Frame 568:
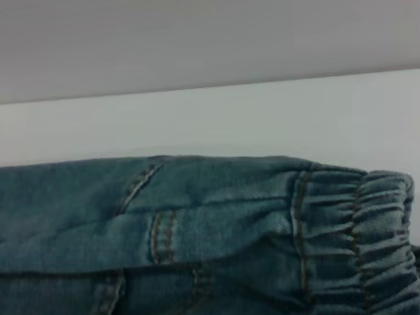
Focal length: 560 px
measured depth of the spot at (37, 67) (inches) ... 15.8
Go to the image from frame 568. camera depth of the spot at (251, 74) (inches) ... 14.1
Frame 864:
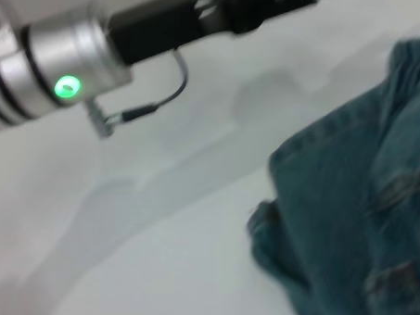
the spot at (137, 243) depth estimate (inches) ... 16.8
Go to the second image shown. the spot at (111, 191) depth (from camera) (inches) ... 19.5
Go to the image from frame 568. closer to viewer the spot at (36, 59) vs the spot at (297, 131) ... spot at (297, 131)
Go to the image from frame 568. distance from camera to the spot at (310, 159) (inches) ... 11.6
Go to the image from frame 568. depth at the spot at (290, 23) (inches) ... 12.6
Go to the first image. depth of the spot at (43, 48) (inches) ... 15.2
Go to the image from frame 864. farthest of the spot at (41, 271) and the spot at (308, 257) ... spot at (41, 271)
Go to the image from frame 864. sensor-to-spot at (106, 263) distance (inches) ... 17.0
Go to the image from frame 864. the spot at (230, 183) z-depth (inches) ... 16.3
